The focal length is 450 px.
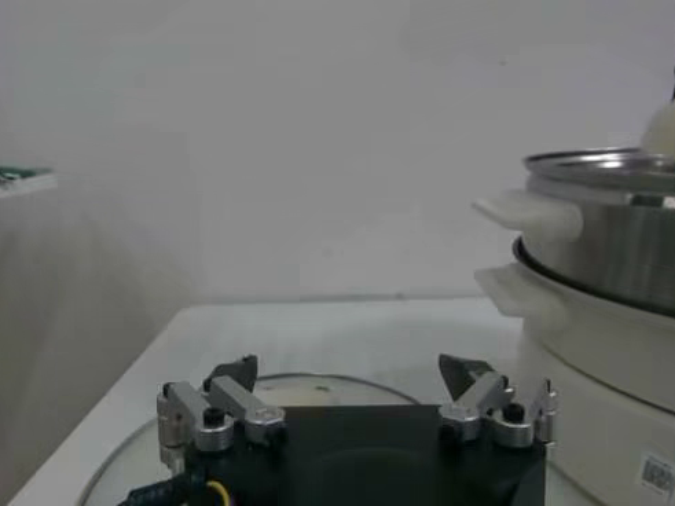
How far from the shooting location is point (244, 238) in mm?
663

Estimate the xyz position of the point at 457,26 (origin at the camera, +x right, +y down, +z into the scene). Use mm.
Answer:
(153, -290, 583)

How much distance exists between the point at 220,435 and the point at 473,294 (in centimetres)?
58.3

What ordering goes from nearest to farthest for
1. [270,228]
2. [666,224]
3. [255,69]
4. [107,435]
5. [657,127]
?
[666,224]
[657,127]
[107,435]
[255,69]
[270,228]

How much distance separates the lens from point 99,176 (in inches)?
25.24

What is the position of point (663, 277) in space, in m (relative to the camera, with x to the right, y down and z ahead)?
(0.169, 0.012, 0.236)

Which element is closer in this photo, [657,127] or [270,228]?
[657,127]

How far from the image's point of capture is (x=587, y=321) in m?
0.279

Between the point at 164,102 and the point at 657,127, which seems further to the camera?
the point at 164,102

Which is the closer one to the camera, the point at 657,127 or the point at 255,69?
the point at 657,127

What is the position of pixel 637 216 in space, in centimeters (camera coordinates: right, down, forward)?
(15.9, -1.9, 24.2)

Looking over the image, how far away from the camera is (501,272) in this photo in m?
0.356

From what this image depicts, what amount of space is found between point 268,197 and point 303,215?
55mm

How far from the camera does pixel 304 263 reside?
2.203ft

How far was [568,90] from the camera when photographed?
60.3 cm

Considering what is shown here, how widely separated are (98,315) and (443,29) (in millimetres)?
653

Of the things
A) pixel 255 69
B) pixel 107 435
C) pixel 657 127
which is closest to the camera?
pixel 657 127

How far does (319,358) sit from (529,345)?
24.1 centimetres

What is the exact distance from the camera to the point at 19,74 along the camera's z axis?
604 millimetres

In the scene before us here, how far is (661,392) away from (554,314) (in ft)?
0.229

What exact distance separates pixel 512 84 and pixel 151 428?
585 millimetres

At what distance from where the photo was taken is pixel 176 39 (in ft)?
1.936

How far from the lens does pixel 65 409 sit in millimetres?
746
